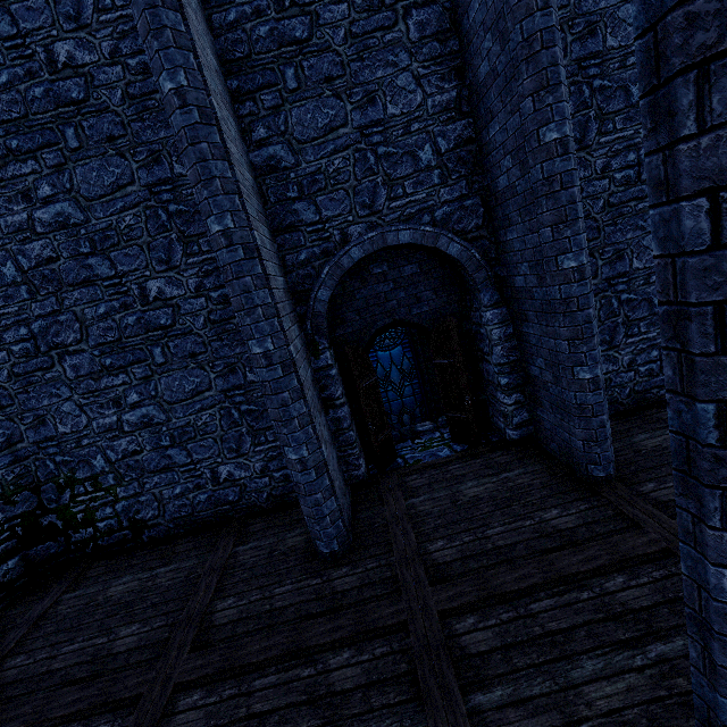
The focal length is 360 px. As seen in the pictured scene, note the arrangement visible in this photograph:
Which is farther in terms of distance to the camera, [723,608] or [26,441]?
[26,441]

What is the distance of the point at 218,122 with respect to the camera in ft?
13.8

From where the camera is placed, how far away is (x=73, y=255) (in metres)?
5.91

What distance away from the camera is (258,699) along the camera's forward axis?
11.9ft

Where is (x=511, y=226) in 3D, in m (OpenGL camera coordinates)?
(2.25, 2.08, -5.51)

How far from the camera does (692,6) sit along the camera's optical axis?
42.9 inches

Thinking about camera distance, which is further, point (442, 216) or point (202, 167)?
point (442, 216)

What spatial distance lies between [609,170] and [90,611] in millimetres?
10864

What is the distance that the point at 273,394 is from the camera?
4664 mm

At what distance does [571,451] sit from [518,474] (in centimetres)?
92

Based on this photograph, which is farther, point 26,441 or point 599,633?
point 26,441

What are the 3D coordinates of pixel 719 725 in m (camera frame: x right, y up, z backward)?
(1.74, -1.76, -1.77)

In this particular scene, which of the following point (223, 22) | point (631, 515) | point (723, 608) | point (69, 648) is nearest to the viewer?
point (723, 608)

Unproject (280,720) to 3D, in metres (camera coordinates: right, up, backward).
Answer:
(-0.78, -3.33, -3.39)

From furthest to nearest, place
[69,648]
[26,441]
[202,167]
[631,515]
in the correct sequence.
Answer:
[26,441], [69,648], [631,515], [202,167]

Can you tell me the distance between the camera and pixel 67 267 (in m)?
5.95

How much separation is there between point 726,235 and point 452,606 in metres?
4.19

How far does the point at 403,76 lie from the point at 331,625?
7.67 m

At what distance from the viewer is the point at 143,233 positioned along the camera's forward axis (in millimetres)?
5895

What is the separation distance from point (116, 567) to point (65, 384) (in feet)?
11.0

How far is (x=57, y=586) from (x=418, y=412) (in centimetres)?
815

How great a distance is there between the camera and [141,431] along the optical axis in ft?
21.5

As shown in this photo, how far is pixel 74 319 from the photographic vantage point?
611 centimetres
